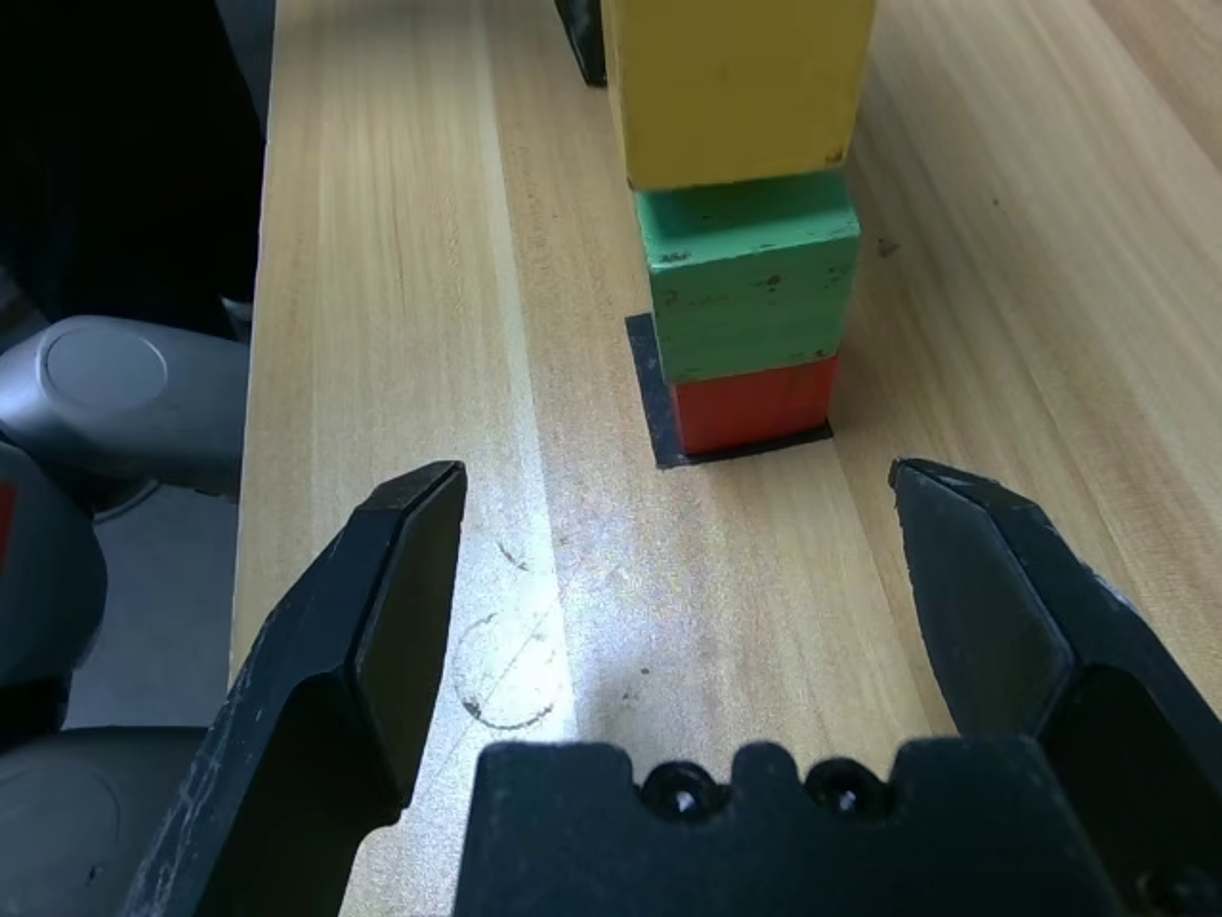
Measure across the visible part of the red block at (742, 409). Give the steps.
Actual size: about 4.0 cm
Opposite edges: (678, 422), (832, 393)
Size in the image = sqrt((832 - 678)^2 + (422 - 393)^2) = 157 px
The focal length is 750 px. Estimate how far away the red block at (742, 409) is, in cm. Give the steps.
Distance from the camera = focal length * actual size / size in the image = 750 * 4.0 / 157 = 19.1 cm
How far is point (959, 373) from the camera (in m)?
0.209
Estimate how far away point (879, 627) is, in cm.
18.0
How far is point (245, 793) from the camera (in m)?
0.066
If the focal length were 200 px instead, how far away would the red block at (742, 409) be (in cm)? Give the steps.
Distance from the camera = focal length * actual size / size in the image = 200 * 4.0 / 157 = 5.1 cm
